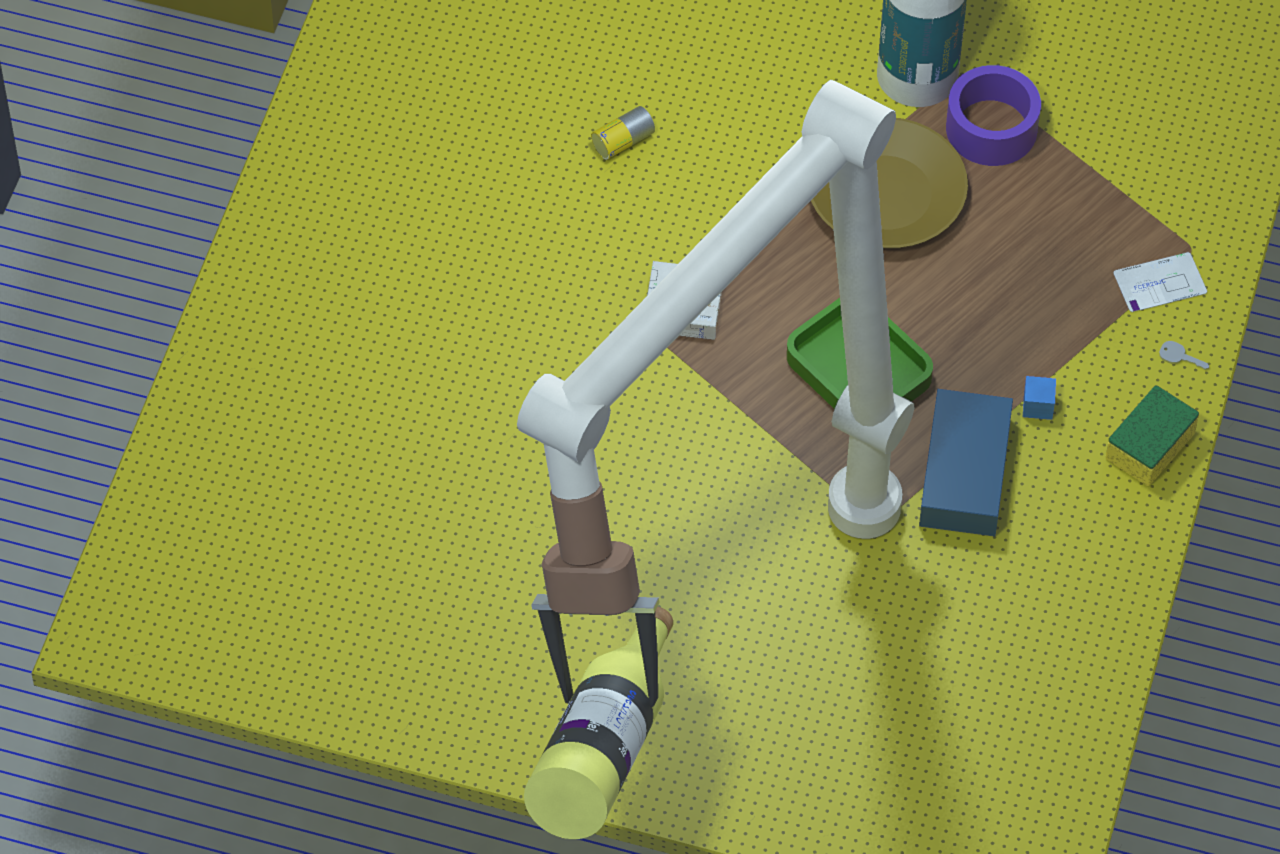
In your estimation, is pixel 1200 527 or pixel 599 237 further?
pixel 1200 527

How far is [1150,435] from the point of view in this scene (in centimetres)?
458.7

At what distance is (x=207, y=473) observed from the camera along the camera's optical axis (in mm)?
4601

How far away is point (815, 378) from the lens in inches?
182.70

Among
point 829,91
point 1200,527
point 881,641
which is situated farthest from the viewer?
point 1200,527

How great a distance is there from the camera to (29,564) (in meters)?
5.326

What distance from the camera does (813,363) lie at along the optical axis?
15.333 ft

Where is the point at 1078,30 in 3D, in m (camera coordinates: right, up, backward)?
(0.477, 0.431, -4.914)

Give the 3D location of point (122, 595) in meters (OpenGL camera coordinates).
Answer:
(-0.518, -0.169, -4.523)

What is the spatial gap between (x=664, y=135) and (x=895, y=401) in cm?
55.8

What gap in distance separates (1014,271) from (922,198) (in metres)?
0.130

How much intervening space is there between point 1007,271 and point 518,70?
0.579 m

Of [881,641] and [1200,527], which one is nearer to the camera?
[881,641]

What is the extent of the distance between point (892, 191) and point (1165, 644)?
2.569 feet

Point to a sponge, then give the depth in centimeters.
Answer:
[1152,435], 458.7 centimeters

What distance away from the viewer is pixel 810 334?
4.687m

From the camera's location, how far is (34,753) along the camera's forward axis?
519.1 centimetres

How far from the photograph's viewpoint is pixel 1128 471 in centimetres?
460.3
